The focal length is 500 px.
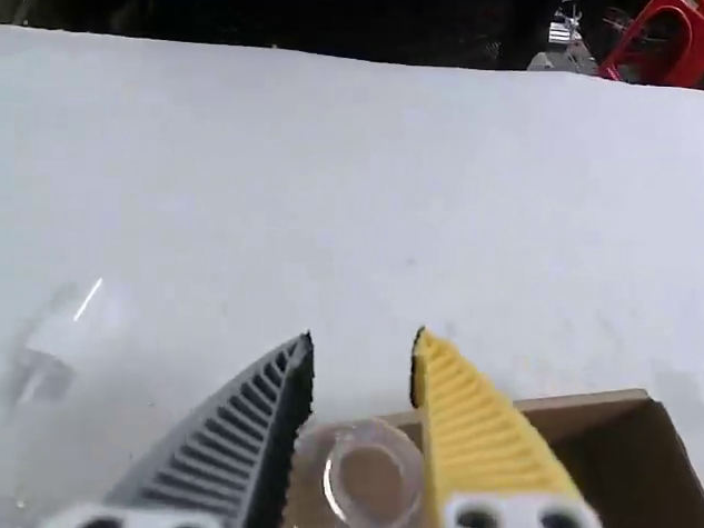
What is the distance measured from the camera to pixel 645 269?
0.288m

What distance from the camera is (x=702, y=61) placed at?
112.3cm

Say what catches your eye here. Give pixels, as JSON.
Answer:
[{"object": "clear bottle", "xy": [369, 482]}]

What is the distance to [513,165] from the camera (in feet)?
1.055

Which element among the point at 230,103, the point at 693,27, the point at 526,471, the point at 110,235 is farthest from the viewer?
the point at 693,27

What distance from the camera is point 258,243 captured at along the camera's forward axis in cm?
25.3

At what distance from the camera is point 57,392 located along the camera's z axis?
0.646ft

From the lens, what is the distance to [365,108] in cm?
32.8

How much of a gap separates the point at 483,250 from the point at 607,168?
0.127 m

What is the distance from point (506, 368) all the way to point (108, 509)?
0.195 metres

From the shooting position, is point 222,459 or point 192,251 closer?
point 222,459

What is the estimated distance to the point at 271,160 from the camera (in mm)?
287

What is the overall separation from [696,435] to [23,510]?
0.282 m

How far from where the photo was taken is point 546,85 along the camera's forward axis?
382 millimetres

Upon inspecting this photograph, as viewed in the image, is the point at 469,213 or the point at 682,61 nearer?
the point at 469,213

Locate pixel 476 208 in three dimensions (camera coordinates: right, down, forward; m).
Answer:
(0.073, -0.033, 0.294)

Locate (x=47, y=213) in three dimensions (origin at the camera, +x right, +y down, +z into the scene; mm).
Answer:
(-145, -24, 241)

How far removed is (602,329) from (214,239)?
203 mm
